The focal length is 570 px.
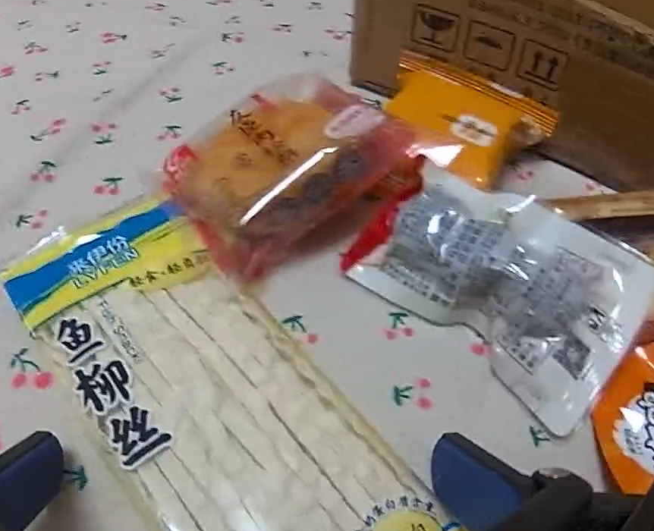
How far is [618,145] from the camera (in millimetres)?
223

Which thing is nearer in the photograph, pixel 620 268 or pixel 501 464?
pixel 501 464

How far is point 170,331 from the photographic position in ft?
0.556

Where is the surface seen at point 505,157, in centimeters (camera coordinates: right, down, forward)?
(7.1, -4.3, 21.4)

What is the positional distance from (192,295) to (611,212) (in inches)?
6.11

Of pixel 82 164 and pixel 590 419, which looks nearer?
pixel 590 419

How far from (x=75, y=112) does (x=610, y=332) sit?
0.776ft

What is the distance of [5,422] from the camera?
14.2 centimetres

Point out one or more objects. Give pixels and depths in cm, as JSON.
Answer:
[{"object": "cardboard box", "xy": [580, 45], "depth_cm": 20.2}, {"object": "fish-strip packet", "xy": [209, 393], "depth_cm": 15.8}]

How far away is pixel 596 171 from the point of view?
23.7 centimetres

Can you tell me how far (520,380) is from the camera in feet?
0.542

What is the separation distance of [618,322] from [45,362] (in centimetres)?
17.9

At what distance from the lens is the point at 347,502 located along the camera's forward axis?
0.465 ft

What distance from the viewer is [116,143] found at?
22.5cm

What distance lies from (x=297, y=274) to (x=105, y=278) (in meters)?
0.064

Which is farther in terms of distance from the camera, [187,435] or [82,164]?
[82,164]

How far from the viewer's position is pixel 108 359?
16.1 centimetres

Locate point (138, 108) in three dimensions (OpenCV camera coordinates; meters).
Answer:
(-0.084, -0.073, 0.241)
